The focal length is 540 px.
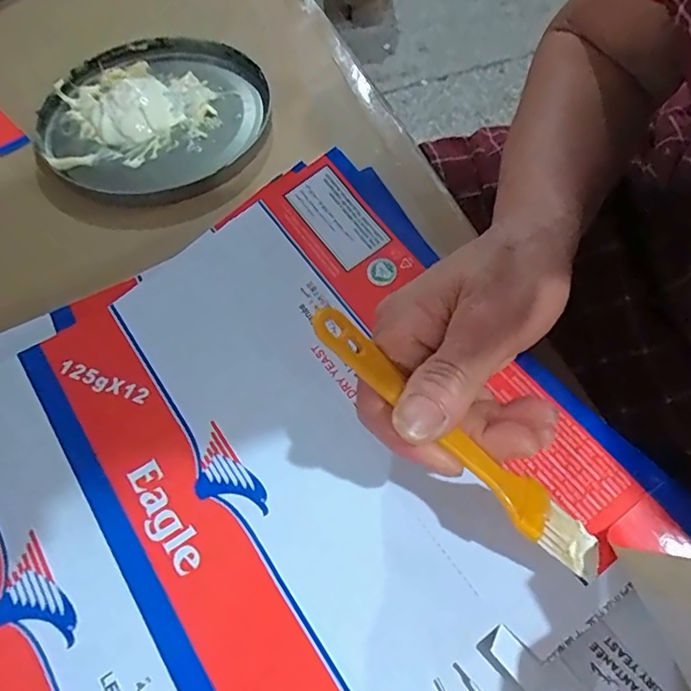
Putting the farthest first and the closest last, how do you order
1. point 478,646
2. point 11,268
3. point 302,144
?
point 302,144 → point 11,268 → point 478,646

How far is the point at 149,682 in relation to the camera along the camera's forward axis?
0.20 meters

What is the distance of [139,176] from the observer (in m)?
0.37

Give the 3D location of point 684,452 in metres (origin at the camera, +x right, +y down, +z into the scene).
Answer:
(0.229, 0.072, 0.363)

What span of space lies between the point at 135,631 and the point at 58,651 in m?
0.03

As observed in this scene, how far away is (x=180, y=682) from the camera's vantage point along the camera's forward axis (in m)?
0.21

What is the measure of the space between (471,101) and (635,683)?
1569 millimetres

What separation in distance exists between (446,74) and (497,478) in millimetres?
1634

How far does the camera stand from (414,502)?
23.6cm

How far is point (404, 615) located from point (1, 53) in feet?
2.08

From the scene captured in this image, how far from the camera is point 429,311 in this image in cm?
19.7

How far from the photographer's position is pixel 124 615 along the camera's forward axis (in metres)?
0.22

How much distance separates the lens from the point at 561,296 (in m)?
0.21

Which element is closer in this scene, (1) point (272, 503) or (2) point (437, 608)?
(2) point (437, 608)

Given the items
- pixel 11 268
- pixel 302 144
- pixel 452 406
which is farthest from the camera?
pixel 302 144

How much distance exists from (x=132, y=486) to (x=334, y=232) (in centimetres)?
16.2

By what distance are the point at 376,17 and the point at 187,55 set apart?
1505 millimetres

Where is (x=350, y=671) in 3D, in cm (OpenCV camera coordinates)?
(0.2, 12.8, 21.2)

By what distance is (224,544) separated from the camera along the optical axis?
23.3cm

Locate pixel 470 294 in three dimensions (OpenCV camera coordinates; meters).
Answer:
(0.045, -0.018, 0.192)

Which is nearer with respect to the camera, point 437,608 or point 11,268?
point 437,608

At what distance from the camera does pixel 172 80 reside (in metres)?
0.42

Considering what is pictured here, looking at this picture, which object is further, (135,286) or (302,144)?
(302,144)
